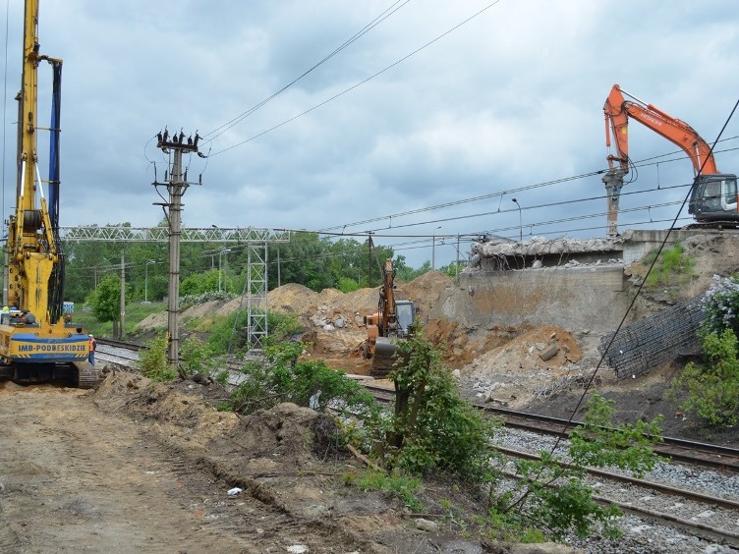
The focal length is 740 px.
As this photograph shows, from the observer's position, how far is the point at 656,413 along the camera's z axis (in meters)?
18.2

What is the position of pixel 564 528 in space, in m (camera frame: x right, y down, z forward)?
(2.49, 3.21, 9.37)

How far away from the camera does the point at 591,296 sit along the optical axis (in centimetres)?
2675

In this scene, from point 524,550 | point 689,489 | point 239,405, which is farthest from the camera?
point 239,405

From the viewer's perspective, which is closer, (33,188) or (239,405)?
(239,405)

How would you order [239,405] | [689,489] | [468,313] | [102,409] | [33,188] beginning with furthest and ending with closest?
[468,313]
[33,188]
[102,409]
[239,405]
[689,489]

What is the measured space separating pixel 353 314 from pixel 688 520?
40621 millimetres

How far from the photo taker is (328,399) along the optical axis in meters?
13.7

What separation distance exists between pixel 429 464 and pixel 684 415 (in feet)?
32.6

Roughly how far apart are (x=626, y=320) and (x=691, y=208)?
685cm

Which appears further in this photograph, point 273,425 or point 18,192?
point 18,192

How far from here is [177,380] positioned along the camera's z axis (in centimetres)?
1776

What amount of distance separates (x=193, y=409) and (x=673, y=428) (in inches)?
421

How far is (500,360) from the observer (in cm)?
2762

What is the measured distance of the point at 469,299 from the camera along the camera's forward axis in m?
33.8

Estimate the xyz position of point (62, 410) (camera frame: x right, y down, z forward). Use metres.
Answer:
(-7.25, 3.14, 17.65)

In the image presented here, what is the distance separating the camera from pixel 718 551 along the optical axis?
9101 millimetres

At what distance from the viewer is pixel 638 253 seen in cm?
2649

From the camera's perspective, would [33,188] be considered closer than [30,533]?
No

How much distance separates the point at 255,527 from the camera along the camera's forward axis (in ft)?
25.7

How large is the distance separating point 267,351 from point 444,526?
7.05 m

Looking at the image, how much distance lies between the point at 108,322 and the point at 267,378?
71.2 m

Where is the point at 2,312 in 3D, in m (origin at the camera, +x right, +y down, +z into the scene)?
(-11.39, 1.11, 23.25)
